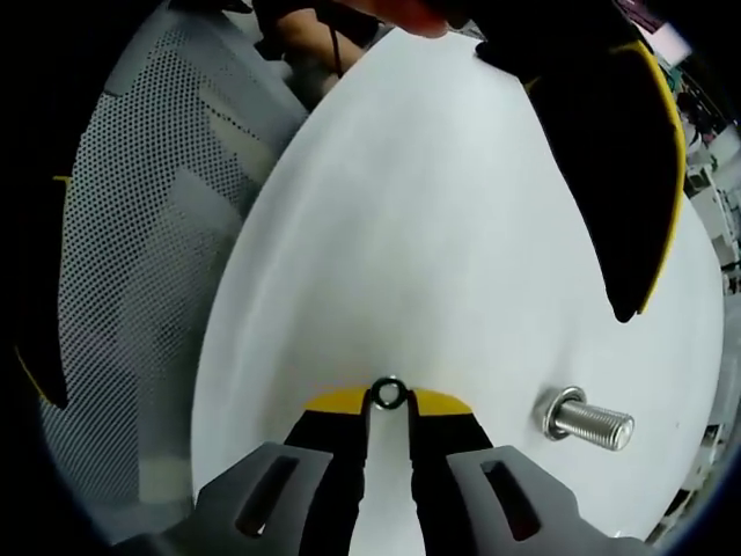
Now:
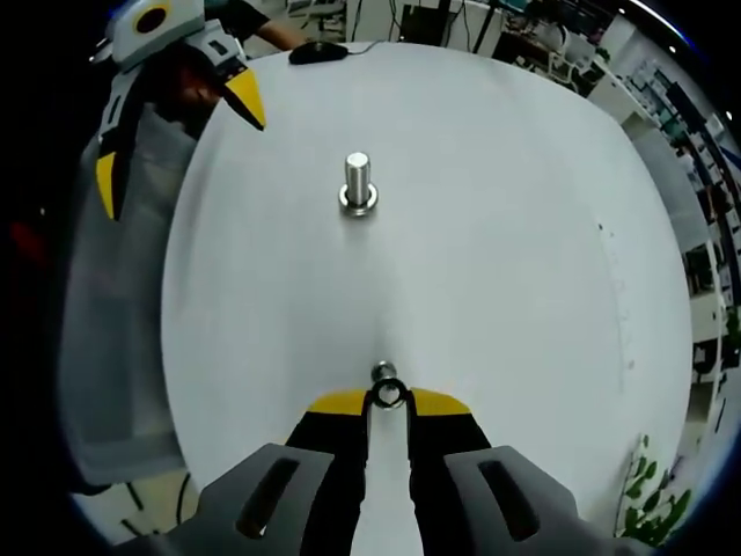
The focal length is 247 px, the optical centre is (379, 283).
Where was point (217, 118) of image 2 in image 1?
[353, 87]
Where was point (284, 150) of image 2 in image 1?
[484, 240]
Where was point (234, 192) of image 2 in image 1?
[370, 292]
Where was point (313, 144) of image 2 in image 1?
[531, 256]
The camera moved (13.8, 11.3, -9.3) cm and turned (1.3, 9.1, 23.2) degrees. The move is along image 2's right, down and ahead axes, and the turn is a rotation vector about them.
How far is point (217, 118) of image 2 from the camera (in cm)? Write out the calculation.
Same point in image 1: (353, 87)
Lens distortion: too large to triangulate
Estimated depth ≈ 25.7 cm
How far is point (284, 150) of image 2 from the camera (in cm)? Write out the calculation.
Same point in image 1: (484, 240)
Lens distortion: too large to triangulate
Estimated depth ≈ 24.0 cm
